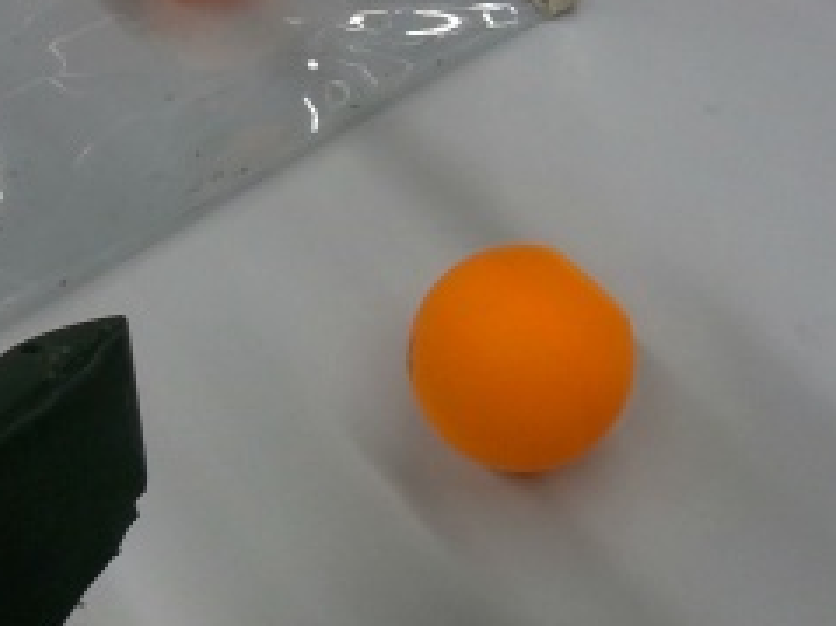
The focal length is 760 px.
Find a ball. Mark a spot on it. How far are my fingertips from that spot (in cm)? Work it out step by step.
Where the fingertips would meet: at (503, 340), depth ≈ 11.2 cm
Ball: at (519, 354), depth ≈ 12.1 cm
Ahead = object depth − fingertip depth = 12.1 − 11.2 = 0.9 cm
Right of the fingertips ≈ 0.3 cm
Down from the fingertips ≈ 0.3 cm
Total distance = √(ahead² + right² + down²) = √(0.9² + 0.3² + 0.3²) = 1.0 cm
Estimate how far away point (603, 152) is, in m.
0.186
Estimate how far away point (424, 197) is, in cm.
17.9
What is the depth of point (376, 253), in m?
0.171
